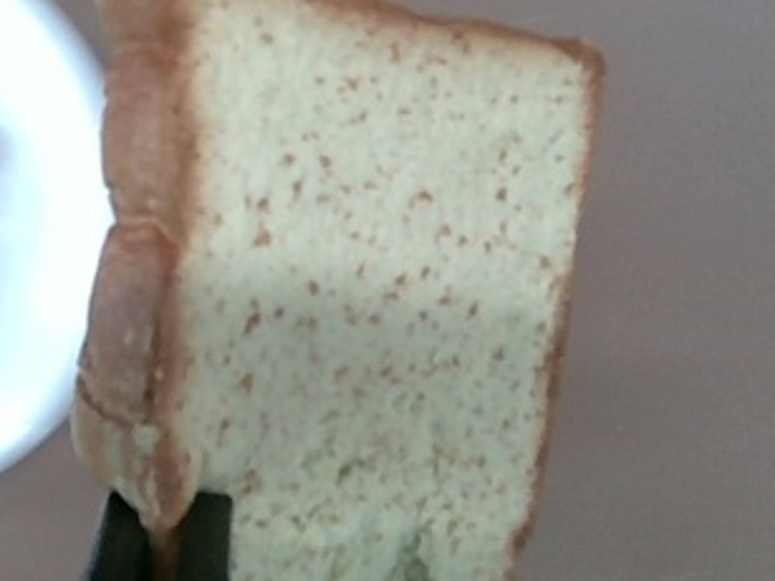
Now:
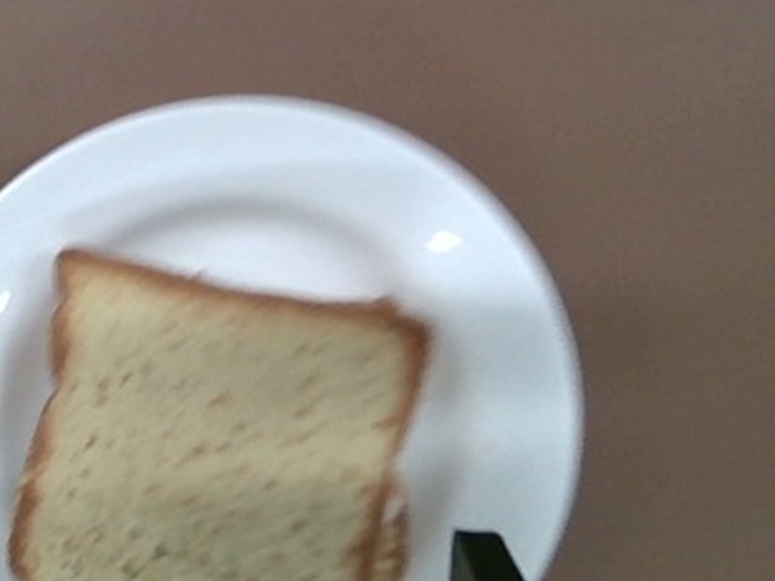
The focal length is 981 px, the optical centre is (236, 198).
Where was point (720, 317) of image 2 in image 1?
hidden
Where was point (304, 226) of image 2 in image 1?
out of view
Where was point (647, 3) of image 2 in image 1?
out of view
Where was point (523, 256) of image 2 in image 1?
[77, 109]
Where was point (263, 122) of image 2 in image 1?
out of view
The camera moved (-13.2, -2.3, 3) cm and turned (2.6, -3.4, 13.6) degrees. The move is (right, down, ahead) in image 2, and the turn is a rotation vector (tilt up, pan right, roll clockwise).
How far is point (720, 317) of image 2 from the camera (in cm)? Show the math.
In image 1: hidden, so can't triangulate
Depth ≈ 36.1 cm
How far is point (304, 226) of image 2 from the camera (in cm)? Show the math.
In image 1: out of view, so can't triangulate
Depth ≈ 32.7 cm
